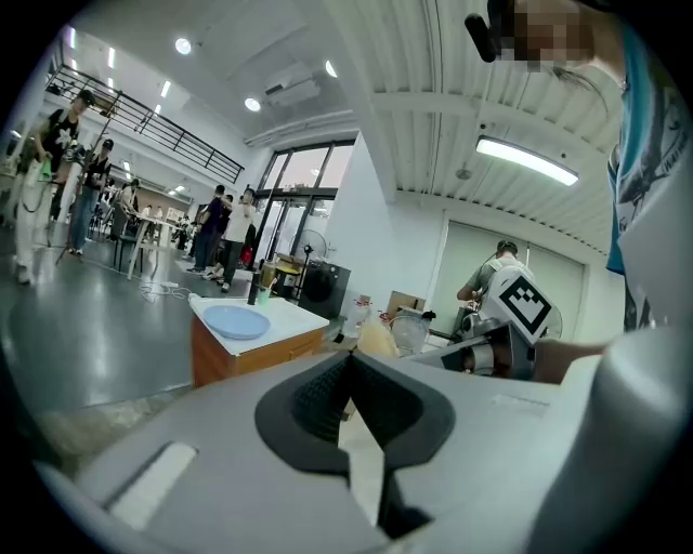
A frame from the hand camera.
Input: Check: the plate at (236, 321) nearer than 0.2 m to camera? Return JSON.
Output: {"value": false}
Input: What is the Euclidean distance between the plate at (236, 321) and the point at (263, 158) in metres? Return JSON.
Output: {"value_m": 6.18}
Input: what is distance of the point at (313, 160) to the camera
Measure in metres. Return JSON.
Output: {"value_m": 4.05}
Input: is the camera less than 1.6 m away from the point at (331, 170)
Return JSON.
Output: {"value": false}
Input: Report the depth value at the point at (262, 161). Measure in metres. Return JSON.
Output: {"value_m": 4.48}
Input: Say which is nearer to the lens: the point at (263, 268) or the point at (238, 224). Return JSON.
Output: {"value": "point at (238, 224)"}
Input: how far apart the point at (313, 160) and the point at (455, 201)
Measure in metres. Return JSON.
Output: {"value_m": 3.82}
